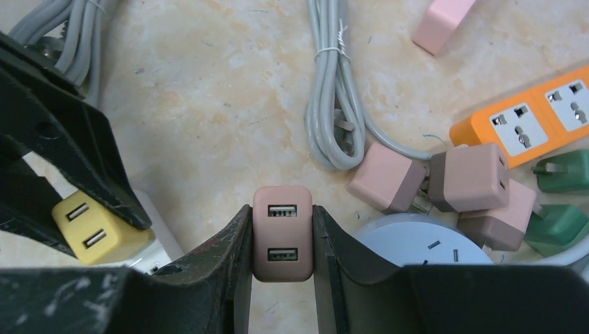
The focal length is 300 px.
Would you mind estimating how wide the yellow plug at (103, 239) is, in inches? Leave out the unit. 1.1
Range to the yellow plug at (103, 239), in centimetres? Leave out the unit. 15.8
